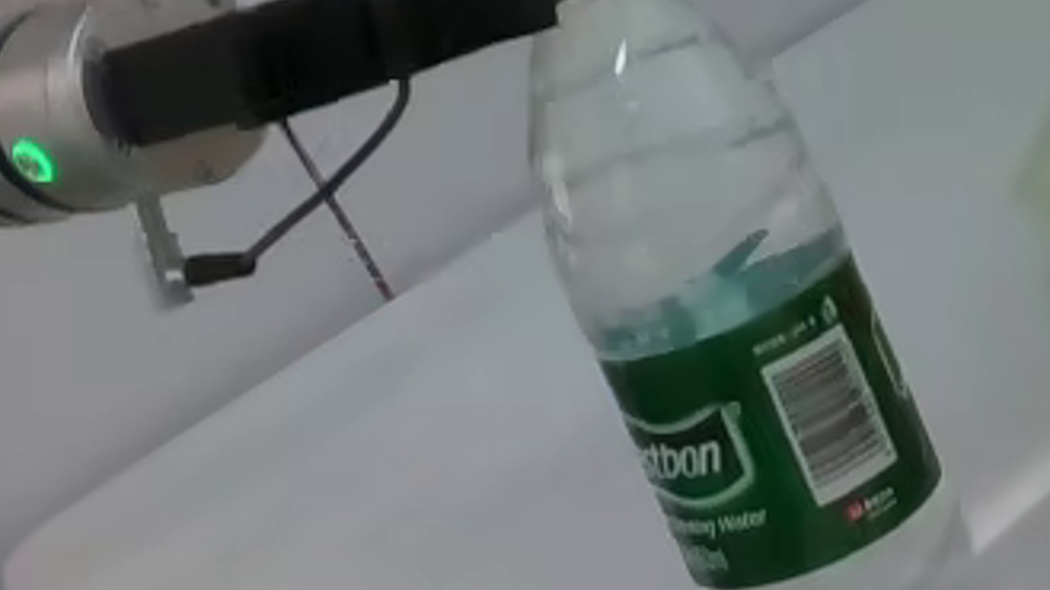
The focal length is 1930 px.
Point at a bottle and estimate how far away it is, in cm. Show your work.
Pixel: (700, 250)
Opposite edges: (588, 335), (837, 227)
Size in the image = sqrt((837 - 588)^2 + (335 - 227)^2) = 271 px
Real size: about 5.5 cm
Depth = focal length * real size / size in the image = 1930 * 5.5 / 271 = 39.2 cm
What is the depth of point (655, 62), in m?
0.382
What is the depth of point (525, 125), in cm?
96.3
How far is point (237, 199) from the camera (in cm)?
91.1
